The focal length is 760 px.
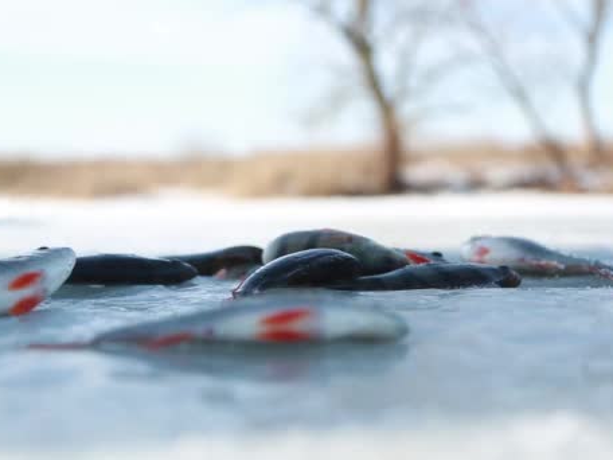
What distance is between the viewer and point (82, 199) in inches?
580

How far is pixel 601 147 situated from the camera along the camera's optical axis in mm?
14636

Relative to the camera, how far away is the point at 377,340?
69.2 inches

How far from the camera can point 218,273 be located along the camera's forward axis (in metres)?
3.39

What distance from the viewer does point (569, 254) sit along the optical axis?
10.9 ft

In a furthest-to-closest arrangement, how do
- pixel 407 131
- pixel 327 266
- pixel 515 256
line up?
pixel 407 131, pixel 515 256, pixel 327 266

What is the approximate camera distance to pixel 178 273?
314 cm

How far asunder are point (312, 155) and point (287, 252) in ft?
36.4

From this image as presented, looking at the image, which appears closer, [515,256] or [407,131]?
[515,256]

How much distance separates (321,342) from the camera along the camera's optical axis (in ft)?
5.58

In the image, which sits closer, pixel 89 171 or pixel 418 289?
pixel 418 289

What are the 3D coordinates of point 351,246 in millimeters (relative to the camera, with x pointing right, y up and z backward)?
(184, -69, -3091)

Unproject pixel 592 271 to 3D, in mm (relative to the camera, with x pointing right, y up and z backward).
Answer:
(1202, -173, -3161)

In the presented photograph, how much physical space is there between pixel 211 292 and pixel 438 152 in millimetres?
12760

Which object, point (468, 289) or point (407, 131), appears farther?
point (407, 131)

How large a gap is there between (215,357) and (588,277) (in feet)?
6.69

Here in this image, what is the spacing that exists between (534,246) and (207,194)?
11.8m

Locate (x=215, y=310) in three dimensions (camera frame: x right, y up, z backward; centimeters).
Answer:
(-21, -18, -174)

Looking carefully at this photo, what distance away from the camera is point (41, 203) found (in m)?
13.5

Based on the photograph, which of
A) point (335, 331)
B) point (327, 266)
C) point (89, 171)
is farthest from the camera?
point (89, 171)

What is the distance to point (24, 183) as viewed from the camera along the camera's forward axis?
58.1 feet

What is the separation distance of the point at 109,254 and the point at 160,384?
180 centimetres

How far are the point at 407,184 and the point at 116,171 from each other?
7611 mm
